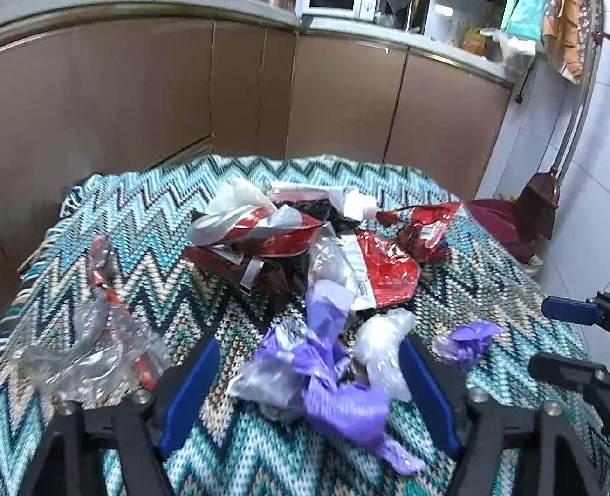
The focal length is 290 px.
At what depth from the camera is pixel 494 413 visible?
0.189 feet

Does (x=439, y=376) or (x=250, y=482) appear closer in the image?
(x=439, y=376)

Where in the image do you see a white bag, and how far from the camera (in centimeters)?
(383, 348), 16.4 centimeters

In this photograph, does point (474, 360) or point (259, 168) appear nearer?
point (474, 360)

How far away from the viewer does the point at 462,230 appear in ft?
1.134

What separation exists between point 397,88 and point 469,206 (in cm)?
55.5

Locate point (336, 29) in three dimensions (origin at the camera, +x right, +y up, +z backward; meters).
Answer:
(0.120, 0.876, -0.892)

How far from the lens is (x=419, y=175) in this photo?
1.555ft

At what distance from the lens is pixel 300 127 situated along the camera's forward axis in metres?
1.205

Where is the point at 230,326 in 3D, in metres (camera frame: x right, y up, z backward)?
(-0.057, -0.060, -0.208)

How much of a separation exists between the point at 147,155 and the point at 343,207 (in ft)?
1.432

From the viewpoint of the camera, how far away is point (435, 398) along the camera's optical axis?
74 millimetres

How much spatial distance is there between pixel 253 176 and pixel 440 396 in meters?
0.369

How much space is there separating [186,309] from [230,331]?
4.3 centimetres

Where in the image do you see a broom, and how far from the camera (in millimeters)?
[543,199], 586 millimeters

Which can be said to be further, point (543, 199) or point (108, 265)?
point (543, 199)

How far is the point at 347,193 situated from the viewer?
0.273 m

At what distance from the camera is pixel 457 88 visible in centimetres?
89.2

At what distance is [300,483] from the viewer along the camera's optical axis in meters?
0.125
